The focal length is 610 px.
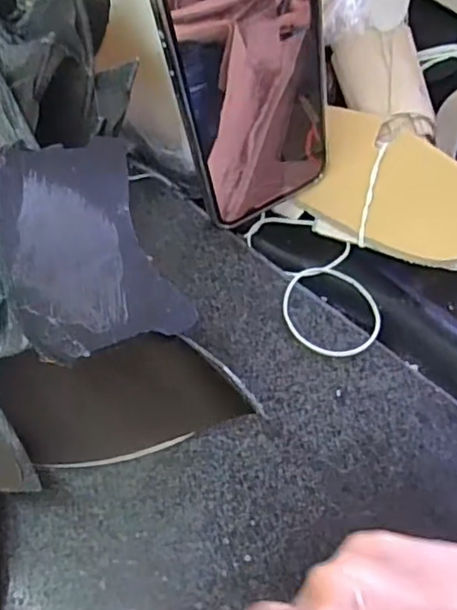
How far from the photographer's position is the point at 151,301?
247mm

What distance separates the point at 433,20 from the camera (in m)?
0.45

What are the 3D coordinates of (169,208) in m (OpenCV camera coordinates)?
(-0.034, -0.055, 0.348)

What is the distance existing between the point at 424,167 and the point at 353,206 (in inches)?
1.64

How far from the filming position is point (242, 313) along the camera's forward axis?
1.045 ft

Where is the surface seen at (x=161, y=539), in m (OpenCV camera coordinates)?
(-0.030, 0.104, 0.262)

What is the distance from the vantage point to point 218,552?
0.26m

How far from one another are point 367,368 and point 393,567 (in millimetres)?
143

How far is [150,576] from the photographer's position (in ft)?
0.83

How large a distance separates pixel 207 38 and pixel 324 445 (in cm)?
18.9

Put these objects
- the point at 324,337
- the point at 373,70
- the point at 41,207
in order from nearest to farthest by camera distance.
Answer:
the point at 41,207 < the point at 324,337 < the point at 373,70

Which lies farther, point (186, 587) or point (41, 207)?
point (186, 587)

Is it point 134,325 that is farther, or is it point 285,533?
point 285,533

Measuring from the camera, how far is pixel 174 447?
281 mm

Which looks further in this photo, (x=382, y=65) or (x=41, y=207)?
(x=382, y=65)

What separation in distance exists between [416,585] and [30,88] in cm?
24.3

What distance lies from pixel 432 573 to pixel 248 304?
0.17 m

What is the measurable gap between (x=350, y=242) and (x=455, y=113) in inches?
4.16

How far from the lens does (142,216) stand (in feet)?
1.13

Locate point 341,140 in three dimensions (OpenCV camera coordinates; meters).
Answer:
(0.063, -0.093, 0.354)

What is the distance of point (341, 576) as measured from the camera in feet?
0.56

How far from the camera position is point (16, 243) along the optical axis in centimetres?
22.0

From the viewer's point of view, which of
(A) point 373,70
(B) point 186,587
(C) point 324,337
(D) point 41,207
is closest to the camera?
(D) point 41,207
